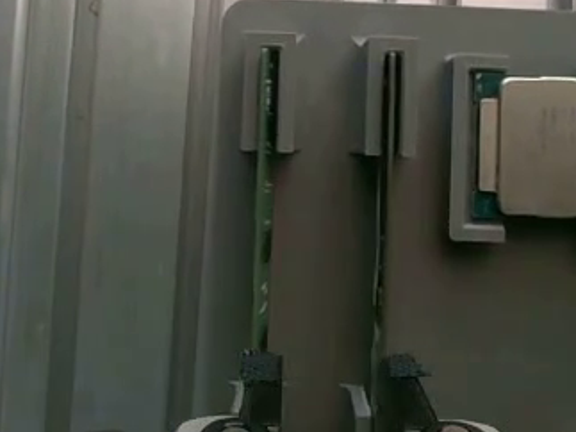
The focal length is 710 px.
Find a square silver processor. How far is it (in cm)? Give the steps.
Location: (559, 140)
Edge pixels: (559, 79), (559, 216)
Apparent size = 216 - 79 = 137 px
Real size ~ 4.2 cm
Depth = focal length * real size / apparent size = 710 * 4.2 / 137 = 21.8 cm
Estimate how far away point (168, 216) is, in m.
0.23
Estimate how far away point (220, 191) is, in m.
0.23
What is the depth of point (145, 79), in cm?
23.3
